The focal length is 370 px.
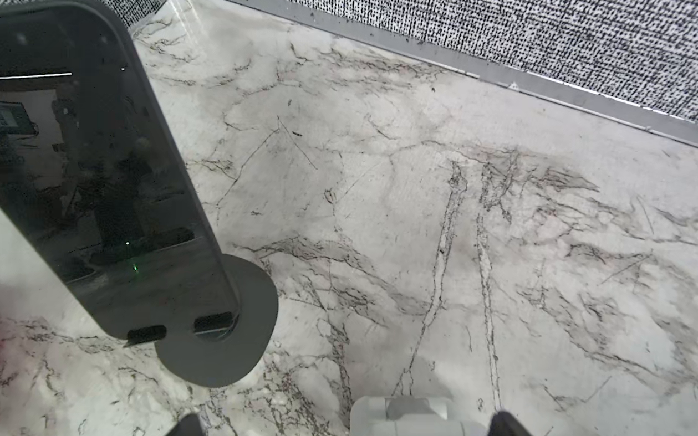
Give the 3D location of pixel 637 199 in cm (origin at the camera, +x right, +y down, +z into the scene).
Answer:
(21.3, -1.3, 27.9)

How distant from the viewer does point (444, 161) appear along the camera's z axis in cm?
29.8

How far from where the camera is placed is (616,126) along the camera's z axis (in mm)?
304

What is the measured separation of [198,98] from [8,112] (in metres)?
0.225

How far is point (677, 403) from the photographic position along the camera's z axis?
0.226 meters

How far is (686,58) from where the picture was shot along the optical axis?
294 mm

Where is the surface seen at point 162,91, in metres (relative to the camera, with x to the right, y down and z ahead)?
(-0.171, -0.107, 0.337)

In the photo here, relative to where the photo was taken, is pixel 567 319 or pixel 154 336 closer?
pixel 154 336

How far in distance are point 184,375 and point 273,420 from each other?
0.065m

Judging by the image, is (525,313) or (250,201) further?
(250,201)

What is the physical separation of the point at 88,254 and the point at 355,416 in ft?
0.533

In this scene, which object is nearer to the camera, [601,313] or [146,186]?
[146,186]

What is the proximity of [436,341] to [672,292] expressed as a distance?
162 mm

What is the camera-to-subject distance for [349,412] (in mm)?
231

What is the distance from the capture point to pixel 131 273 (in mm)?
170

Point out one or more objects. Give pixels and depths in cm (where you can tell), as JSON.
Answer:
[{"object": "white phone stand", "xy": [406, 434]}, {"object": "dark stand", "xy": [234, 341], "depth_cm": 24.8}]

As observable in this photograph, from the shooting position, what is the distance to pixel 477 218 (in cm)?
27.8

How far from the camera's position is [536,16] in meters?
0.318
